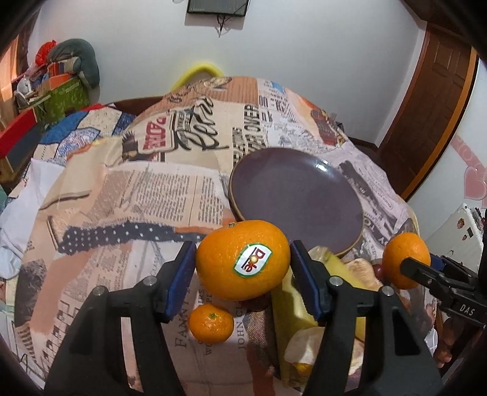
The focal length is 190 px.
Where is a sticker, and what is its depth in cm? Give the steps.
Position in the image: (252, 259)
Edges: (242, 276), (262, 244)
Span in the image = √((262 − 242)² + (276 − 244)²) = 38 px
Physical span ≈ 1.9 cm
Depth = focal length × physical span / span in the image = 190 × 1.9 / 38 = 9.5 cm
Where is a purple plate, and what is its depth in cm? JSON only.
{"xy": [289, 189], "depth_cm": 26.1}
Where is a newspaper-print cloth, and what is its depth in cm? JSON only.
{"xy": [129, 197], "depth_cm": 19.4}
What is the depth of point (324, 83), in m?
1.345
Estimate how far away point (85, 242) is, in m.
0.150
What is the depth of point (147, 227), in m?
0.170
